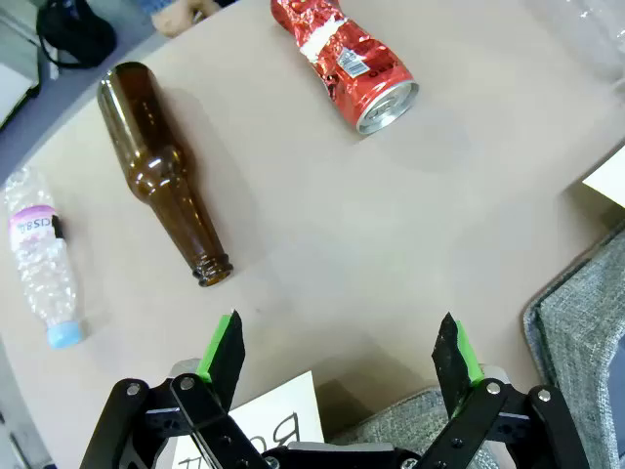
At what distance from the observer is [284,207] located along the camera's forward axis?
247 millimetres

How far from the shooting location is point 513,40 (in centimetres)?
23.0

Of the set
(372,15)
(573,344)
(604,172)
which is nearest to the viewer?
(573,344)

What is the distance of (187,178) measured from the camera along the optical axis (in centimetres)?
23.5

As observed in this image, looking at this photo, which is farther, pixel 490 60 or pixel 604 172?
pixel 490 60

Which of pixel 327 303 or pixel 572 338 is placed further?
pixel 327 303

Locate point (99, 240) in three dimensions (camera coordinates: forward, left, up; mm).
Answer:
(272, 187, -1)

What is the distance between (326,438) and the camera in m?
0.227

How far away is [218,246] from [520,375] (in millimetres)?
232

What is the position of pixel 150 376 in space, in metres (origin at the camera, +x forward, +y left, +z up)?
(0.253, 0.132, -0.111)

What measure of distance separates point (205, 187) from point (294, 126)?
0.081 m

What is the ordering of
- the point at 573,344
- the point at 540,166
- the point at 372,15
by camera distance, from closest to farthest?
1. the point at 573,344
2. the point at 540,166
3. the point at 372,15

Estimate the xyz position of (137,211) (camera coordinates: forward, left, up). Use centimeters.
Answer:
(26.7, 14.5, 2.3)

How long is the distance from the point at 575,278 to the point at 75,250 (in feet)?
1.312

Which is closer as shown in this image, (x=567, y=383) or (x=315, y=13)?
(x=567, y=383)

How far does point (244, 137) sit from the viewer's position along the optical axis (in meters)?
0.258

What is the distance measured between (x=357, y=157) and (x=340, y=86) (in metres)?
0.053

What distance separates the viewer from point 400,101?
0.232 m

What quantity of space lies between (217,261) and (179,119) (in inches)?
5.24

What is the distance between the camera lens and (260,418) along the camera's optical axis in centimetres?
20.6

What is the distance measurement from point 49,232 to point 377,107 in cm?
29.9

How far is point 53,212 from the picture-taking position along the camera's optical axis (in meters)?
0.272

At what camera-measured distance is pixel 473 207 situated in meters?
0.227
